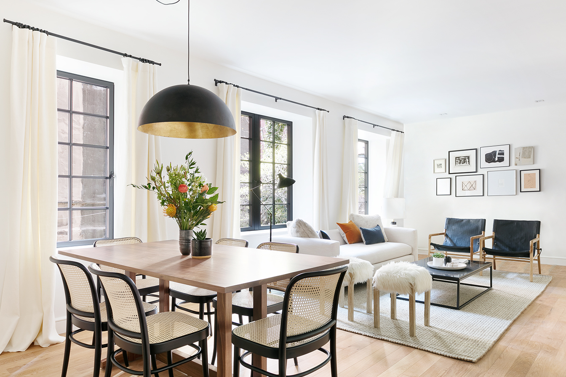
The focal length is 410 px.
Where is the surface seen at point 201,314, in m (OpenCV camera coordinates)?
(-0.57, 0.88, 2.86)

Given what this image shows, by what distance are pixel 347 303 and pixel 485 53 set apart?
2.94m

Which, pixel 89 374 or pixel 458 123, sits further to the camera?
pixel 458 123

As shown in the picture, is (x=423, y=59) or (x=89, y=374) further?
(x=423, y=59)

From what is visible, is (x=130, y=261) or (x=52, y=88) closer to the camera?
(x=130, y=261)

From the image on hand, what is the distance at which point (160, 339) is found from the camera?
1969 millimetres

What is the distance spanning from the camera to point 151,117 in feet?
7.92

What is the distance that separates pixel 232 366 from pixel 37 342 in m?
1.63

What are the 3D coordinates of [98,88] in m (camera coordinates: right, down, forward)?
(-1.79, -0.97, 4.05)

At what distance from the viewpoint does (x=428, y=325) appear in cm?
350

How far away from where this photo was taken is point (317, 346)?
199 centimetres

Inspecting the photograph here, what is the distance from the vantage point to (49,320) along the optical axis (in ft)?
10.6

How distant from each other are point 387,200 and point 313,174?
1.69 m

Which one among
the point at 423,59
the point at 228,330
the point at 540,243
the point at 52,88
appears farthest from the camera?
the point at 540,243

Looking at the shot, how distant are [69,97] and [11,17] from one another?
30.8 inches

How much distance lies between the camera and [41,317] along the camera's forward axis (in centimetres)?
323

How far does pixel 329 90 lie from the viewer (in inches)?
226

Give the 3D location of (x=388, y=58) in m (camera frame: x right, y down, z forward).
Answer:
(1.13, -1.39, 4.33)

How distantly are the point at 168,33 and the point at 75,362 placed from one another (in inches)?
112

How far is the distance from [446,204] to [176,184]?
6257 mm

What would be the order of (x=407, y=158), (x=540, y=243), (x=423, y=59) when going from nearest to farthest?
(x=423, y=59) → (x=540, y=243) → (x=407, y=158)

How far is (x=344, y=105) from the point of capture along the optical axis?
653 cm

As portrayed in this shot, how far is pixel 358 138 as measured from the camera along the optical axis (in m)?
7.30
